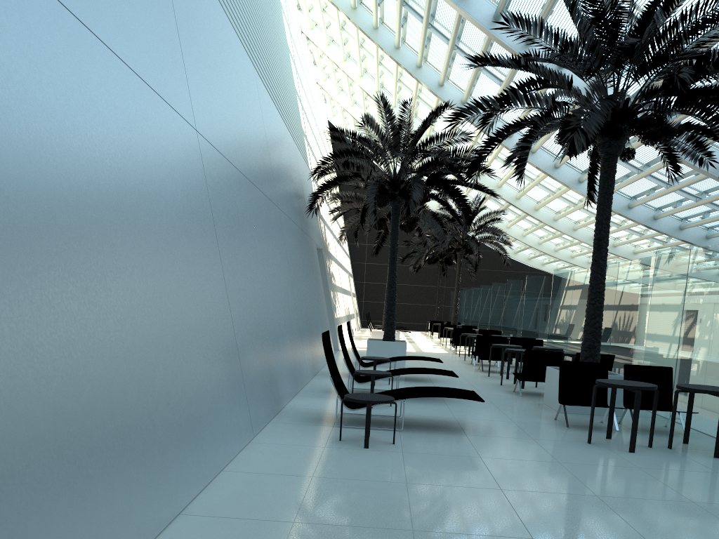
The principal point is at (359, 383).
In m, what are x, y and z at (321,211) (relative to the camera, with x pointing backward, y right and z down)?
(-21.81, -1.34, -6.12)

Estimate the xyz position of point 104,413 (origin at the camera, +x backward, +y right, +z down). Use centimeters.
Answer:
(-340, -142, 17)

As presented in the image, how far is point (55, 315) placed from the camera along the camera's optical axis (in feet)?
10.0

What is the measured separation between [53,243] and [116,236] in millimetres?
812

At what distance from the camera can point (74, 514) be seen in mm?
2944

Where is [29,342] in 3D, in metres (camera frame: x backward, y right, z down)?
(-2.80, -1.51, -0.19)

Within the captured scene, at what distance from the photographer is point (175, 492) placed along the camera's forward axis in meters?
4.25

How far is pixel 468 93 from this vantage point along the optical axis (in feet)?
64.6

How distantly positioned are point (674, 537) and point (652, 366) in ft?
17.0

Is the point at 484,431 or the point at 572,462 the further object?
the point at 484,431

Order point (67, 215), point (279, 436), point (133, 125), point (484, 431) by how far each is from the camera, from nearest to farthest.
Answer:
point (67, 215) < point (133, 125) < point (279, 436) < point (484, 431)

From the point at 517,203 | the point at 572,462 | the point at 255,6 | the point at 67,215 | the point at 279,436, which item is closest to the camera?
the point at 67,215

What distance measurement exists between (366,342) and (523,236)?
13.0 m

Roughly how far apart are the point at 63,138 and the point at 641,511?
15.9ft

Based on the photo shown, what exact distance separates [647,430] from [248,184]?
6.62m

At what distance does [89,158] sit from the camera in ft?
12.2

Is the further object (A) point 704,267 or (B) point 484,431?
(A) point 704,267

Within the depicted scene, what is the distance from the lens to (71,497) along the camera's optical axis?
2943mm

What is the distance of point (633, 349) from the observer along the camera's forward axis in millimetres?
11173

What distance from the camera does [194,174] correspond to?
6.01 m

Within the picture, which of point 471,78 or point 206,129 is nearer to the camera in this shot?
point 206,129

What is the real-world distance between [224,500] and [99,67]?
3.12 metres

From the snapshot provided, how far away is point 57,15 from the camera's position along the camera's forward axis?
3.60 metres
